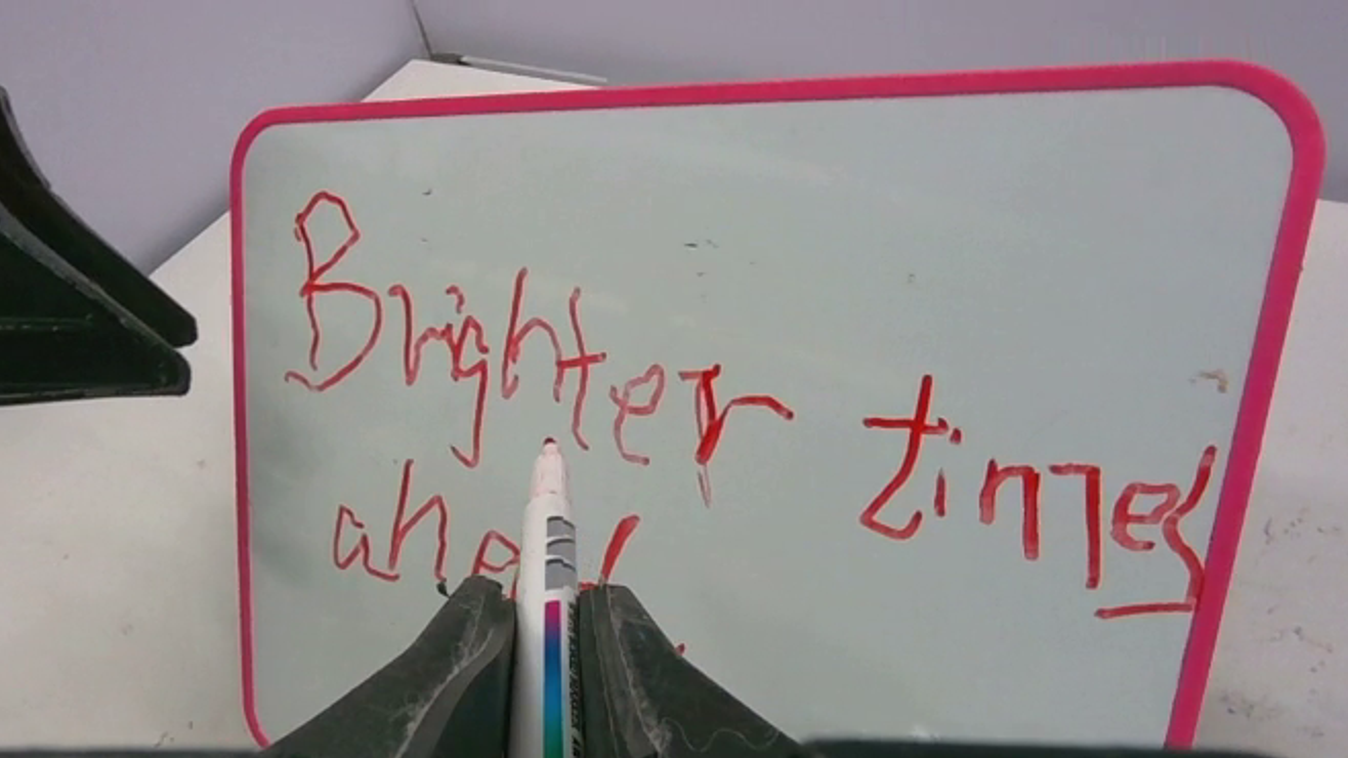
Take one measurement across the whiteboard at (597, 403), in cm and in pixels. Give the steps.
Real size ≈ 34.4 cm
Edges: (234, 403), (1269, 403)
Apparent size = 1269 - 234 = 1035 px
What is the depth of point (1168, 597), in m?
0.23
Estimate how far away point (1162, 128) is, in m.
0.21
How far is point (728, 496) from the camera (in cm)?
28.0
